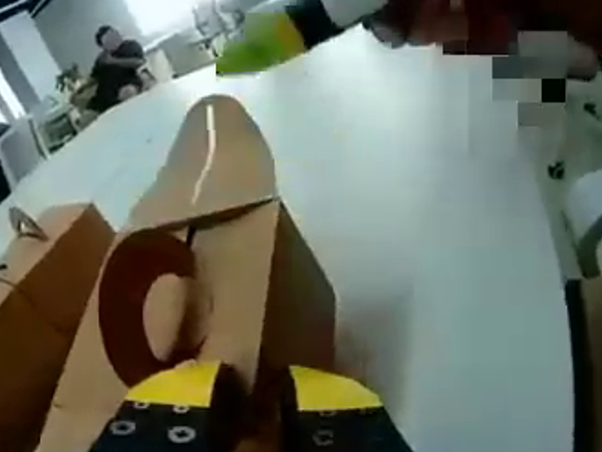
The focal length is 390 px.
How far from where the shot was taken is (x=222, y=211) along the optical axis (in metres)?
0.15

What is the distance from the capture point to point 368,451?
0.07 m

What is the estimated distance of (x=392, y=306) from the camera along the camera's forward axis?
21.6 centimetres

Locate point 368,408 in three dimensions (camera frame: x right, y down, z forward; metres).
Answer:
(0.019, 0.048, 0.092)

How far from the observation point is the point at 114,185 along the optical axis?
53.7cm

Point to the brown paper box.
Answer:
(216, 269)

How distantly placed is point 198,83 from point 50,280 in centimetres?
74.9

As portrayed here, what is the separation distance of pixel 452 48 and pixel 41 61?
591.3cm

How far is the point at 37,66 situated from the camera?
4148 mm

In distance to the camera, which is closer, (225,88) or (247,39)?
(247,39)

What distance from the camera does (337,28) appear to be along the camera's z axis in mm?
182

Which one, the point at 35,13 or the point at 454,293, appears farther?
the point at 35,13

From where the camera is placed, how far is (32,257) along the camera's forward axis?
0.24 metres

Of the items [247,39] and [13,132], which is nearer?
[247,39]

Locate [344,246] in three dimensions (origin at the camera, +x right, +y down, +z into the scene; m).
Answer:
(0.031, 0.014, 0.268)

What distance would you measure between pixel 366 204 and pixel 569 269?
0.527 feet

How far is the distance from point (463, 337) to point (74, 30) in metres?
5.89

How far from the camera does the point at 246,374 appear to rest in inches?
4.56
